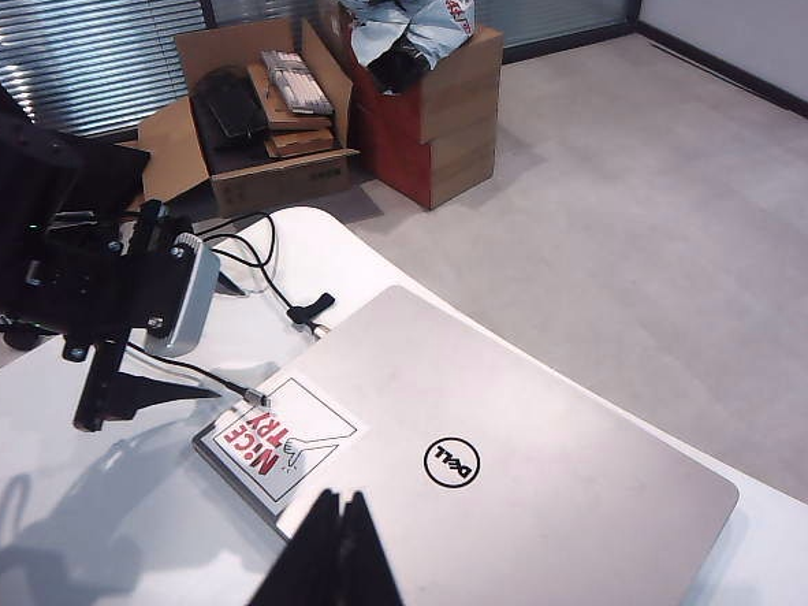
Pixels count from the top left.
with the gripper stationary, does the silver laptop need to move left to line up with it? Reply YES or NO.
YES
As pictured, are the gripper fingers to the left or the right of the round Dell logo?
left
Would the gripper fingertips undershoot the round Dell logo given a forward move of 10 centimetres? Reply YES or NO.
YES
gripper goes 55 centimetres forward, fingertips short of the silver laptop? Reply YES or NO.
NO
